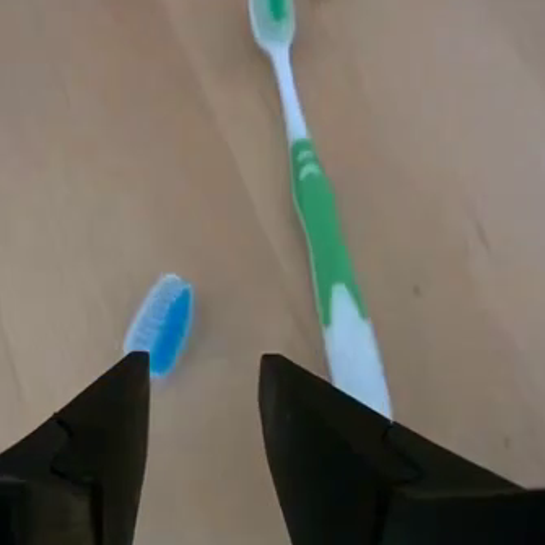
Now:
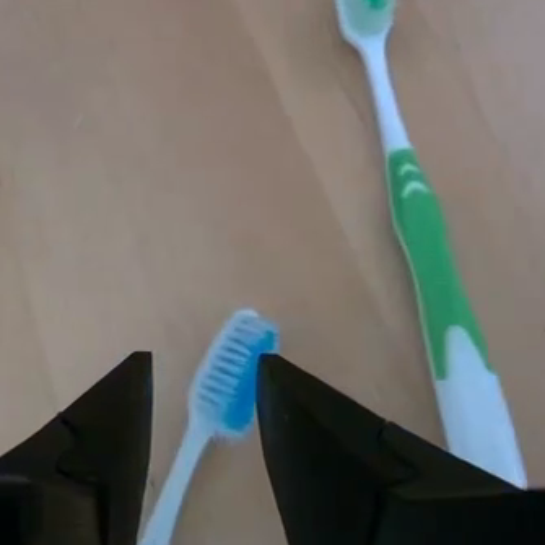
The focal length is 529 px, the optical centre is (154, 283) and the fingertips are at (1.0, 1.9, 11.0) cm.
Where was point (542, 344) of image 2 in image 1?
[411, 297]
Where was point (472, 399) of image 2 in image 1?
[351, 341]
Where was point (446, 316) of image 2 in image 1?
[332, 275]
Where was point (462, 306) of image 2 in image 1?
[345, 267]
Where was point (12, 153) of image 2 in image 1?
out of view
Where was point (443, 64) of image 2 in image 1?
[338, 64]
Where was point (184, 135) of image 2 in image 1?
[122, 130]
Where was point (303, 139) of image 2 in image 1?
[221, 131]
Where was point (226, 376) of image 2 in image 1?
[150, 329]
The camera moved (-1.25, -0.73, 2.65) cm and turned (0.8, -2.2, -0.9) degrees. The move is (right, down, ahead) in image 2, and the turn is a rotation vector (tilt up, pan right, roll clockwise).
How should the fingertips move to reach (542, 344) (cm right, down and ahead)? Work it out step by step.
Same point in image 1: (411, 297)
Lens distortion: small
Without the rotation = (411, 297) rotated by (-0.8, 2.2, 0.9) degrees = (436, 309)
Parallax in x = 436 - 542 = -106 px
Pixels from centre = 436 - 154 = 282 px
Depth = (focal length × move right - pixels from centre × move ahead) / parallax = (529 × (-1.25) - 282 × 2.65) / (-106) = (-661.25 - 747.3) / (-106) = -1408.55 / (-106) = 13.3 cm
Right of the camera = (x - centre x) × depth / focal length = (542 - 154) × 13.3 / 529 = 9.8 cm
Down from the camera = (y - centre y) × depth / focal length = (344 - 283) × 13.3 / 529 = 1.5 cm
Offset = (right, down, depth) - fingertips = (9.8, 1.5, 13.3) - (1.0, 1.9, 11.0) = (8.8, -0.4, 2.3) cm
Between the fingers? no
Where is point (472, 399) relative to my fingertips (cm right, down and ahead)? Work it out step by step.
Same point in image 1: (351, 341)
Lens distortion: small
Without the rotation = (351, 341) rotated by (-0.8, 2.2, 0.9) degrees = (374, 353)
Parallax in x = 374 - 472 = -98 px
Pixels from centre = 374 - 154 = 220 px
Depth = (focal length × move right - pixels from centre × move ahead) / parallax = (529 × (-1.25) - 220 × 2.65) / (-98) = (-661.25 - 583) / (-98) = -1244.25 / (-98) = 12.7 cm
Right of the camera = (x - centre x) × depth / focal length = (472 - 154) × 12.7 / 529 = 7.6 cm
Down from the camera = (y - centre y) × depth / focal length = (399 - 283) × 12.7 / 529 = 2.8 cm
Offset = (right, down, depth) - fingertips = (7.6, 2.8, 12.7) - (1.0, 1.9, 11.0) = (6.6, 0.9, 1.7) cm
Between the fingers? no
